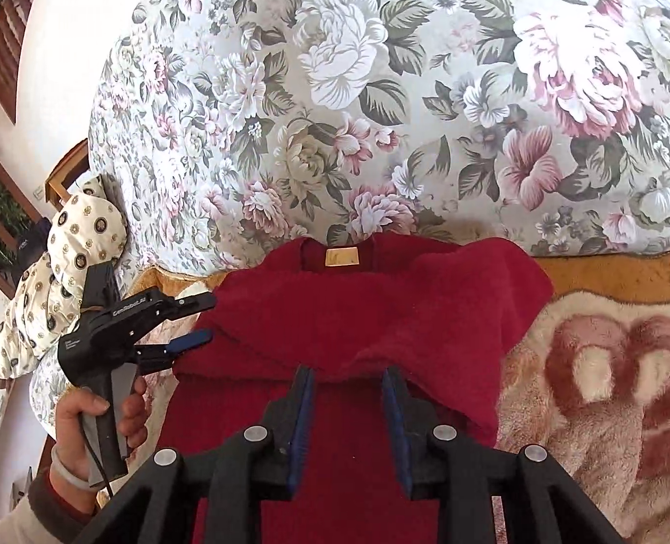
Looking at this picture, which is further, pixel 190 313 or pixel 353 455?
pixel 190 313

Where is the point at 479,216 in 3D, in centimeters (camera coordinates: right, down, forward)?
(12.9, -5.2, 24.8)

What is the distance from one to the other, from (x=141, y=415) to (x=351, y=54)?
402 mm

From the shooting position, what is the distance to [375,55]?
232 mm

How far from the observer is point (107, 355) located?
211mm

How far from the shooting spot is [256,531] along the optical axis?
0.145 feet

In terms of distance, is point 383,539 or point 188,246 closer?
point 383,539

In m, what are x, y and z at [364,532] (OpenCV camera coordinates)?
(0.017, 0.157, 0.132)

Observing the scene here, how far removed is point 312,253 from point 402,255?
11.7 cm

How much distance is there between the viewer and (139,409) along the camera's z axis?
219 millimetres

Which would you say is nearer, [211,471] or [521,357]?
[211,471]

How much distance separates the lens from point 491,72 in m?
0.186

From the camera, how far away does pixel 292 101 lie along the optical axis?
0.297m

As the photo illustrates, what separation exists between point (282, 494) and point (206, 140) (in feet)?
1.513

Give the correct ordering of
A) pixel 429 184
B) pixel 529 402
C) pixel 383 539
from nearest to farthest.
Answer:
1. pixel 383 539
2. pixel 529 402
3. pixel 429 184

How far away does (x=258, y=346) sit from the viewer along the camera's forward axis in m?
0.272

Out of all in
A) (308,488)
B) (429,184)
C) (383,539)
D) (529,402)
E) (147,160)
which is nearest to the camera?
(383,539)

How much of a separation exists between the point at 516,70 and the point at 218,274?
0.496 metres

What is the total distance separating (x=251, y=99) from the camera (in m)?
0.324

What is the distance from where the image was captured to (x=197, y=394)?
0.973ft

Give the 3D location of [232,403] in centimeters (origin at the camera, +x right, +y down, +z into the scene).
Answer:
(-10.0, 12.5, 25.9)

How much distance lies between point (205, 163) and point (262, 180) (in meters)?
0.136

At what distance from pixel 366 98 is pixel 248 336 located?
0.257m
